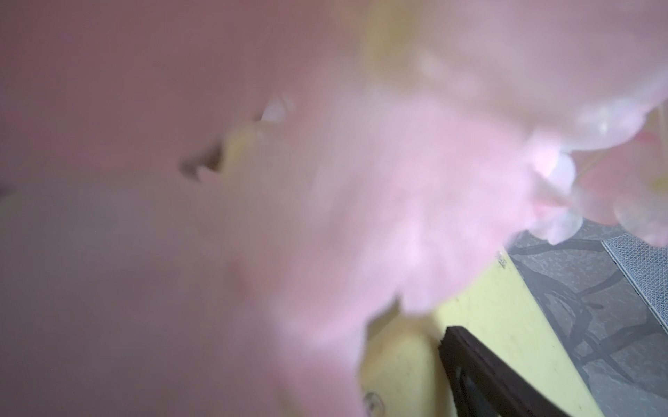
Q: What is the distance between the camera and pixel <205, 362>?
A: About 8.2 centimetres.
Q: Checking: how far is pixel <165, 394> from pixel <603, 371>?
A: Roughly 86.9 centimetres in a straight line.
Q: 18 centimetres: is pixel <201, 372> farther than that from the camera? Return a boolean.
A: false
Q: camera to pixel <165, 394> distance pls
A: Depth: 6.5 centimetres.
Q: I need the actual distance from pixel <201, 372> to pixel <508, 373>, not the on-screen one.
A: Roughly 9.7 centimetres.
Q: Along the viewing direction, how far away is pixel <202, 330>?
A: 6.1 centimetres or so.
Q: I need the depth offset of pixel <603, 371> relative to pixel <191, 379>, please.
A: Roughly 45.4 centimetres farther from the camera.
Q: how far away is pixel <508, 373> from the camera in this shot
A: Roughly 6.7 centimetres from the viewpoint.
